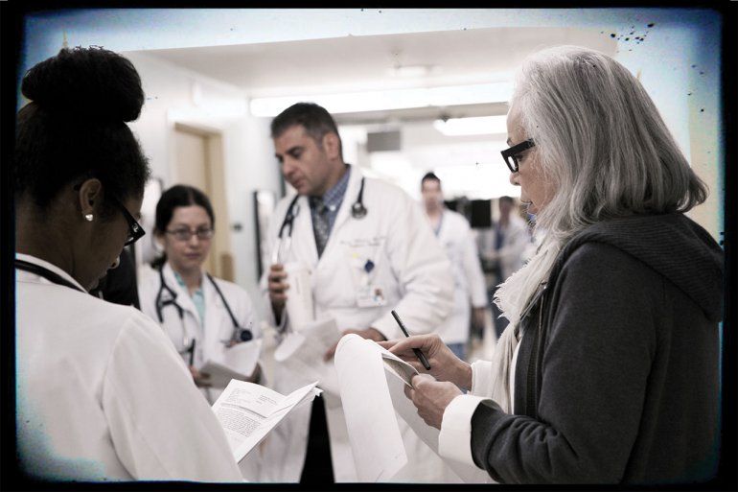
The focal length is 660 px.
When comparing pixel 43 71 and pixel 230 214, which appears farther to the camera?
pixel 230 214

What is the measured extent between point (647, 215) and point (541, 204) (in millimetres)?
164

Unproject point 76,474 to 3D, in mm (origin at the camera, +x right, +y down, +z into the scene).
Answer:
(-396, 309, 891)

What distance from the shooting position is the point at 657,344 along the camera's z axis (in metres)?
0.86

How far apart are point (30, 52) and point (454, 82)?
0.70 m

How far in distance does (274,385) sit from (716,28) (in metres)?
1.36

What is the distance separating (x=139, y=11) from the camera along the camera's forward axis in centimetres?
104

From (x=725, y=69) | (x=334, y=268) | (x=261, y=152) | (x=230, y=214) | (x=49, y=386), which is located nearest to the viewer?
(x=49, y=386)

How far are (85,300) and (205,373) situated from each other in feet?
4.11

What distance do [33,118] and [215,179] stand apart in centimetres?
352

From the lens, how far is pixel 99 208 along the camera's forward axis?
0.88m

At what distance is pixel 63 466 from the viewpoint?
893 mm

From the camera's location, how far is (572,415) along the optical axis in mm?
835

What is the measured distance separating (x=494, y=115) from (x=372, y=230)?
3.24ft

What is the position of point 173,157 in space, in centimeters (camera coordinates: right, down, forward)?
(-100, -45, 337)

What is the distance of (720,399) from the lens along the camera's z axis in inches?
37.2

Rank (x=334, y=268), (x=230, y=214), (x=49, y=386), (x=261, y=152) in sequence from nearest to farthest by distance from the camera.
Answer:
(x=49, y=386) < (x=334, y=268) < (x=261, y=152) < (x=230, y=214)

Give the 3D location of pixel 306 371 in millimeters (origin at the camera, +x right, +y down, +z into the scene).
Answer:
(-168, 335, 1759)

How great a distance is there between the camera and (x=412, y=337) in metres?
1.23

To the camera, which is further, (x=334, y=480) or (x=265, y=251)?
(x=265, y=251)

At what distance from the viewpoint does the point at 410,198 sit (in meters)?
2.29

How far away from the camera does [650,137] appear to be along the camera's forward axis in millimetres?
928

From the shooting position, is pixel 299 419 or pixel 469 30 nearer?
pixel 469 30
